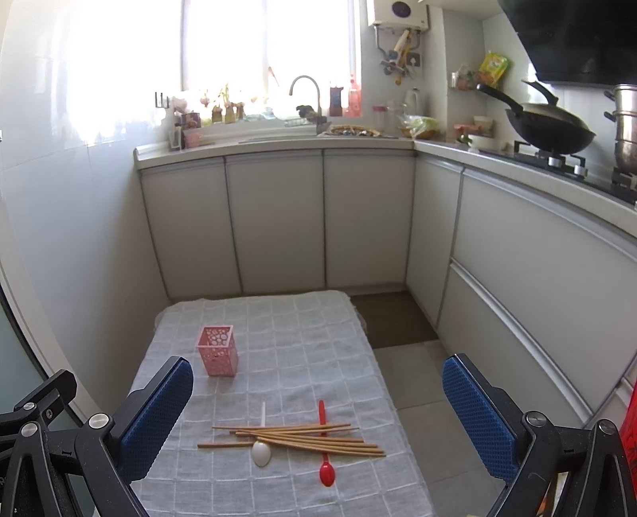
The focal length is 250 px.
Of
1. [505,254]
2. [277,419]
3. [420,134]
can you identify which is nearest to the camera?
[277,419]

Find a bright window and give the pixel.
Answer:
[267,48]

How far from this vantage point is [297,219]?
1.24 metres

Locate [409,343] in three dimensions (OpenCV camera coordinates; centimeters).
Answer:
(39.4, 34.5, 113.1)

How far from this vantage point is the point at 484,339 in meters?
0.77

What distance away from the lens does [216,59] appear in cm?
135.8

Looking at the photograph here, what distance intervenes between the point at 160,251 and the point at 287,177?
677 millimetres

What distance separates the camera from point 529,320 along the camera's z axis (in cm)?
57.8

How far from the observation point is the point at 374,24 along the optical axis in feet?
3.75

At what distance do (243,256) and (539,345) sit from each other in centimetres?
118.3

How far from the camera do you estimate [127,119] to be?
83.5 cm

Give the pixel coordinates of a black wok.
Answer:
(550, 129)

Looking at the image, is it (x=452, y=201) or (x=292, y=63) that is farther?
(x=292, y=63)

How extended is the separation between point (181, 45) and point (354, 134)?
1.25 m

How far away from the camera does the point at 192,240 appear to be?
1180 mm

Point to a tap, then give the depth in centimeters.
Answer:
(319, 105), 146.3 centimeters

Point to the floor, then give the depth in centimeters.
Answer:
(414, 370), 99.1 centimeters

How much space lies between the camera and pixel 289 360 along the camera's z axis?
0.67 m

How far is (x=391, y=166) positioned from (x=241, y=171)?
2.168ft

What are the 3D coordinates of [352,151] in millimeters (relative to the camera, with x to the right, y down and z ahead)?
(148, -480, 1145)

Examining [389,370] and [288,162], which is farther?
[288,162]
